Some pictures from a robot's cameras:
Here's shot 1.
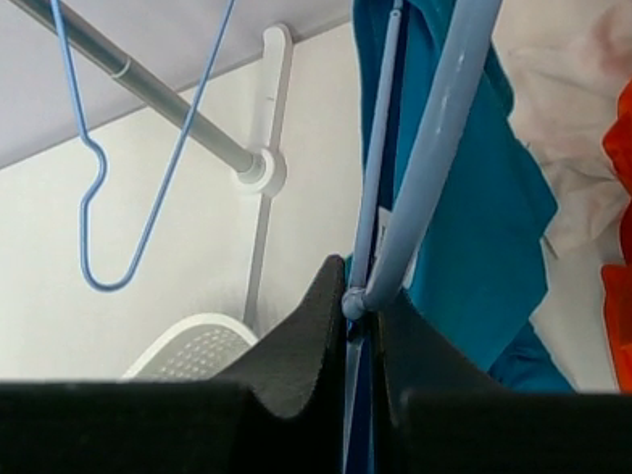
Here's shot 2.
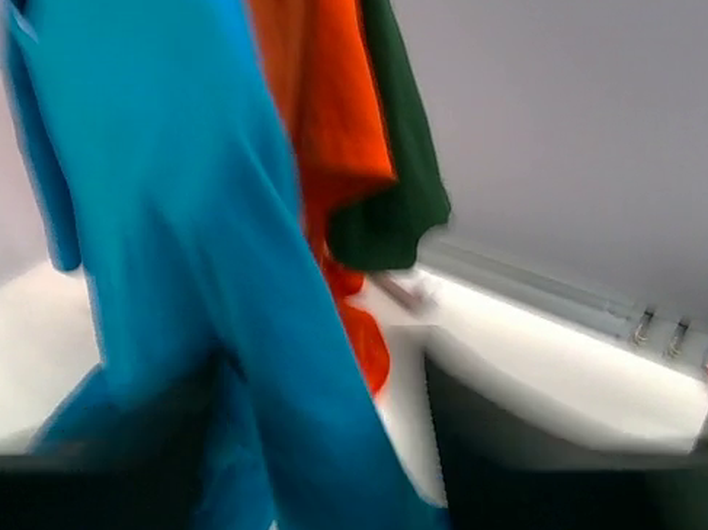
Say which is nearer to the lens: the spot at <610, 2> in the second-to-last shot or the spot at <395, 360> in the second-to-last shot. the spot at <395, 360> in the second-to-last shot
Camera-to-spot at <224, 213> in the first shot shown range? approximately 28.8 inches
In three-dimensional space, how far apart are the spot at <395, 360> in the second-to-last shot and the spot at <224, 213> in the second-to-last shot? approximately 25.8 inches
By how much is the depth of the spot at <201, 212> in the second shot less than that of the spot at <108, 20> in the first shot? 22.9 inches
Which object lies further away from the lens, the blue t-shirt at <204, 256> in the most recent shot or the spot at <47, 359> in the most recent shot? the spot at <47, 359> in the most recent shot
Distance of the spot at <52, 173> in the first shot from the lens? approximately 34.7 inches
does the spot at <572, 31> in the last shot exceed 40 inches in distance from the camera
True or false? false
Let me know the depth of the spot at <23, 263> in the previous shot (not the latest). approximately 33.7 inches
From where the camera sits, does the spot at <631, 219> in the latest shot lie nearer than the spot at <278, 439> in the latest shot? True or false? false
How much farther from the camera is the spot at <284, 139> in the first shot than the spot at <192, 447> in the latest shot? 24.0 inches
